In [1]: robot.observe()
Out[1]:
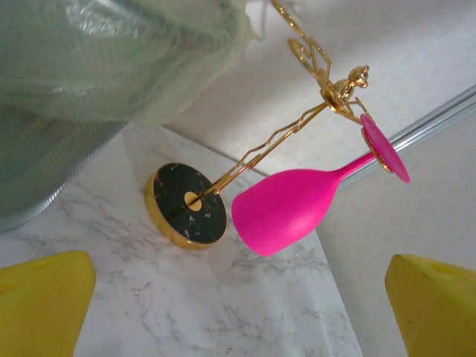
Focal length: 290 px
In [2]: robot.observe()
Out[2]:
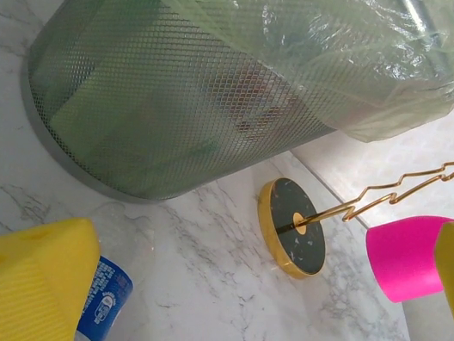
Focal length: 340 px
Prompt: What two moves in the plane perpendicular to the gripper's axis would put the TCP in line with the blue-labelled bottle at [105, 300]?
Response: 9.8 cm to the left / 11.7 cm down

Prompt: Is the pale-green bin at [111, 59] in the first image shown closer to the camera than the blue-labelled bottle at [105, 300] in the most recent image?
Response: Yes

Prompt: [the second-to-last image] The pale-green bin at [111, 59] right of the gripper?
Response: No

